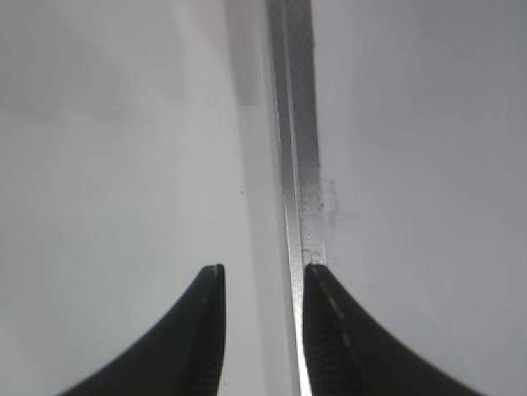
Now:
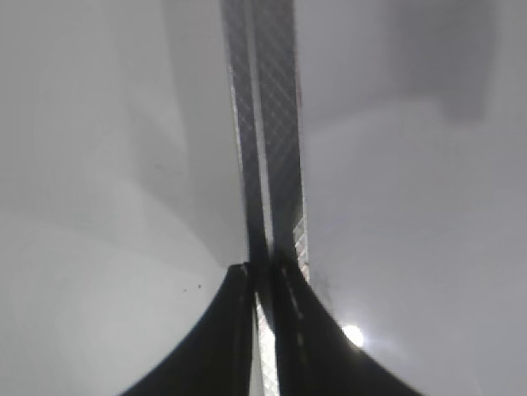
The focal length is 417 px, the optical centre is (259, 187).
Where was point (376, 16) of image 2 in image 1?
[399, 15]
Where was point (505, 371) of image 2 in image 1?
[486, 266]
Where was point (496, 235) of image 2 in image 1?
[477, 163]
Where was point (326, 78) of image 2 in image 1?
[366, 53]
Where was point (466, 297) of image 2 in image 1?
[458, 209]
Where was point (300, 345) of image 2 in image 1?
on the gripper
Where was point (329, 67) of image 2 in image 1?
[368, 46]
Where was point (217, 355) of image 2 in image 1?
on the gripper
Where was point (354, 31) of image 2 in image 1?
[385, 23]
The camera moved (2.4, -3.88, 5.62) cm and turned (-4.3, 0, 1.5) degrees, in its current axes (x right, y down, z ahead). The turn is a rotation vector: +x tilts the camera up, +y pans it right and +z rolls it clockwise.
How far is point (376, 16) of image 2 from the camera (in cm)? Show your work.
Match in image 1: (399, 15)
Lens distortion: small
Corrected for the turn = (399, 15) rotated by (4.3, 0, -1.5) degrees = (399, -27)
Shift in y = -27 - 16 = -43 px
Pixels from centre = -27 - 187 = -214 px
Depth = (focal length × move down - pixels from centre × move ahead) / shift = (417 × (-3.88) - (-214) × 5.62) / (-43) = (-1617.96 - (-1202.68)) / (-43) = -415.28 / (-43) = 9.7 cm
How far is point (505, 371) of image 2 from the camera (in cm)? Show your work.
Match in image 1: (486, 266)
Lens distortion: small
Corrected for the turn = (486, 266) rotated by (4.3, 0, -1.5) degrees = (485, 228)
Shift in y = 228 - 371 = -143 px
Pixels from centre = 228 - 187 = 41 px
Depth = (focal length × move down - pixels from centre × move ahead) / shift = (417 × (-3.88) - 41 × 5.62) / (-143) = (-1617.96 - 230.42) / (-143) = -1848.38 / (-143) = 12.9 cm
